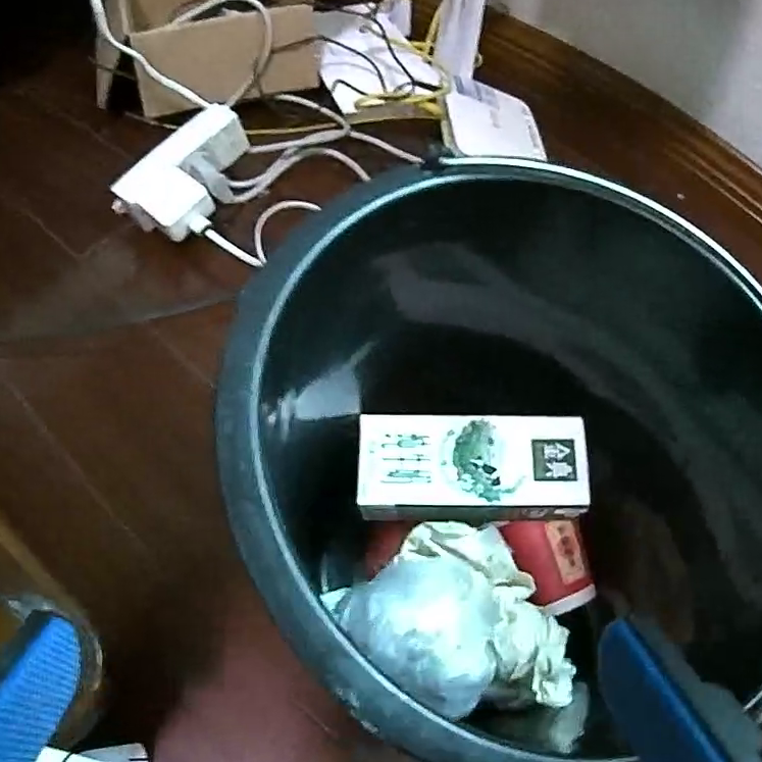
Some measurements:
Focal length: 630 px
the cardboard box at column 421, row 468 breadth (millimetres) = 59
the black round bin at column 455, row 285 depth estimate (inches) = 11.6
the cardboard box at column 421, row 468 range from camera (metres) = 0.341
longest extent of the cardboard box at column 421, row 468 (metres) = 0.130
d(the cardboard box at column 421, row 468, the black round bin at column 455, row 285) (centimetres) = 10.3
